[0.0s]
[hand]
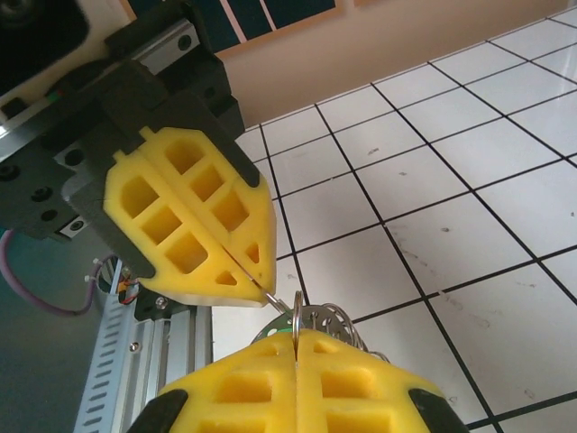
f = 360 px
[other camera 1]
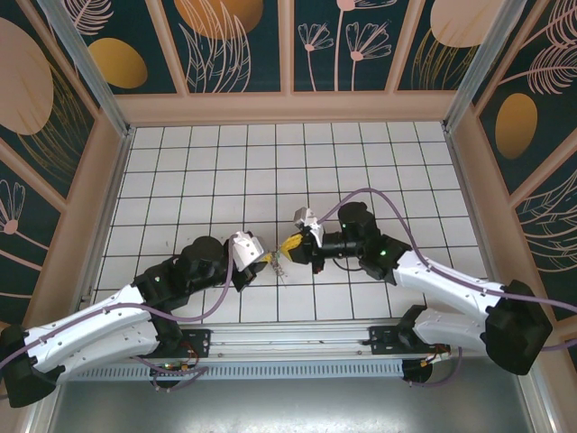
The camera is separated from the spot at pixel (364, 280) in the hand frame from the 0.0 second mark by 33.7 centimetres.
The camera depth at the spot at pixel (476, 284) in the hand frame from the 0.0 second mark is 30.2 centimetres.
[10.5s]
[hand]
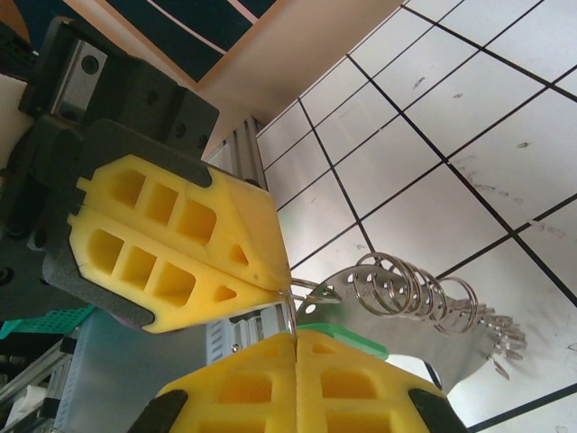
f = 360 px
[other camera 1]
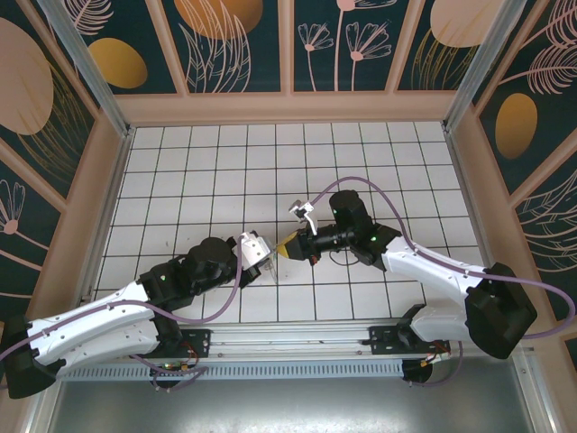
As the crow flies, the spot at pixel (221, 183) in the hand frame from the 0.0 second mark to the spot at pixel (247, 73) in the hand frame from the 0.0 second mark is 56.2 centimetres.
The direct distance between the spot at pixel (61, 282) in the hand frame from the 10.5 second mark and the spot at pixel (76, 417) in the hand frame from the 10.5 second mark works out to 59.2 centimetres.
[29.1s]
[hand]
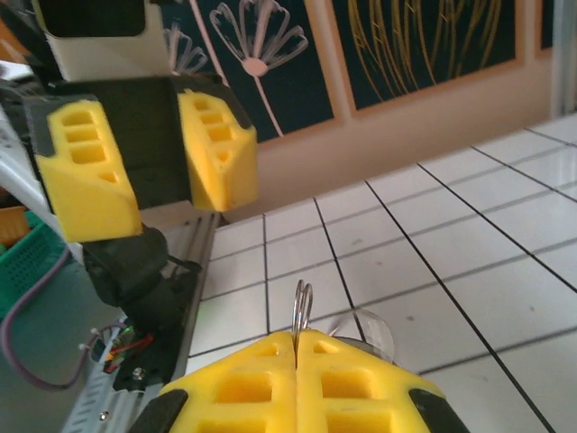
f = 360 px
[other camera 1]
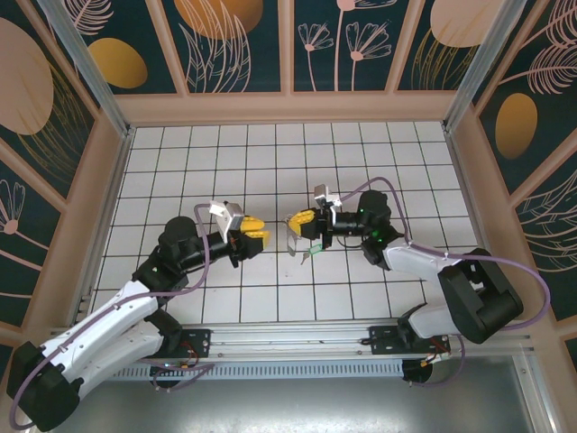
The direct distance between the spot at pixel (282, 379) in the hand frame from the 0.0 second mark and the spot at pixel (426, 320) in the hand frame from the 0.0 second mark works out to 26.1 centimetres.
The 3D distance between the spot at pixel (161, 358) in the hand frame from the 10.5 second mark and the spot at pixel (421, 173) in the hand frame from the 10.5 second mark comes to 40.2 centimetres.
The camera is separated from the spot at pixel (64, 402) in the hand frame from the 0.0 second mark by 34.2 centimetres.
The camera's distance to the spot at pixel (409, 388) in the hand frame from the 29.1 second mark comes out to 6.2 centimetres.
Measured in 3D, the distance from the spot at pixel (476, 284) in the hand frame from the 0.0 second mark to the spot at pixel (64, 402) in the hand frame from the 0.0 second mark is 39.9 centimetres.
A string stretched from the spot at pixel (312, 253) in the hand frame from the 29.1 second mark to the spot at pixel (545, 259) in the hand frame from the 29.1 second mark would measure 27.5 centimetres.
